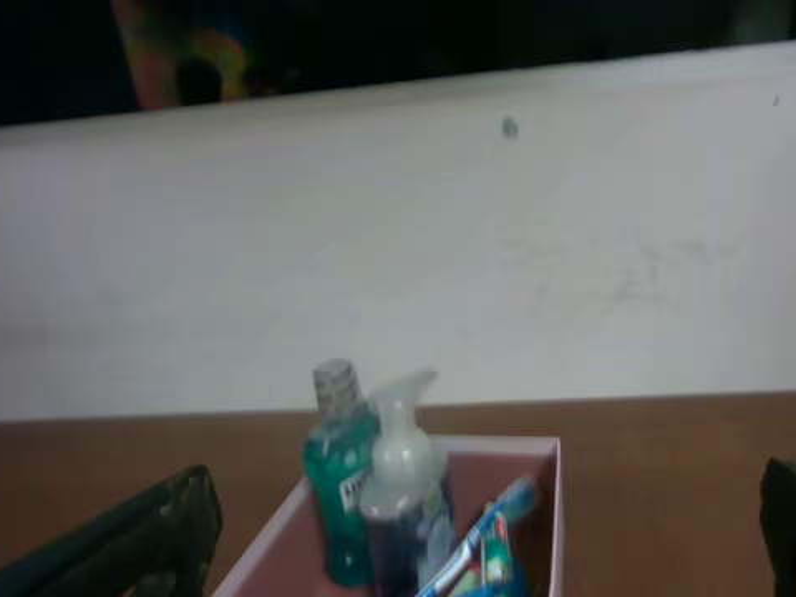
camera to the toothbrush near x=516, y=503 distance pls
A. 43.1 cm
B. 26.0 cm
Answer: A
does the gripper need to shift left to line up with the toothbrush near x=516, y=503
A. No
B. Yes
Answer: A
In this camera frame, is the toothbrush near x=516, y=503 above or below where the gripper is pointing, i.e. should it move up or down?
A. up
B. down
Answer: B
